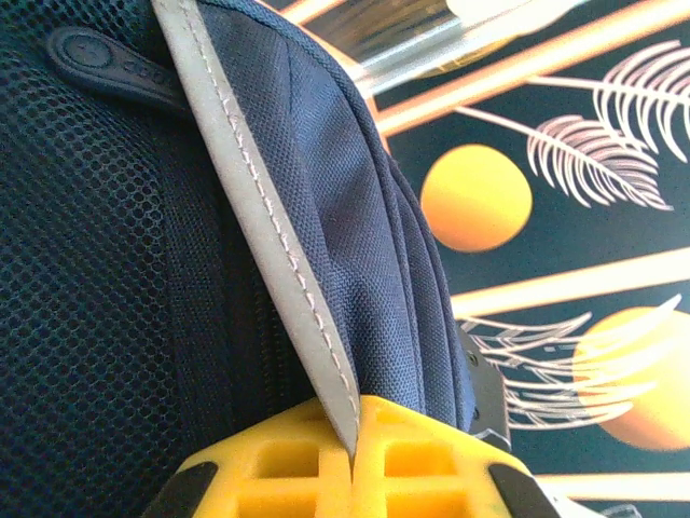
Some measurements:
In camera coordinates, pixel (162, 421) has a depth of 9 cm.
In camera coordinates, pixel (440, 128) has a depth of 72 cm.
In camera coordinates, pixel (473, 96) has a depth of 69 cm.
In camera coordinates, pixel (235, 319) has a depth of 10 cm.
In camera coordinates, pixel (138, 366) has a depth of 9 cm.
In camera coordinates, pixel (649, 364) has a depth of 66 cm.
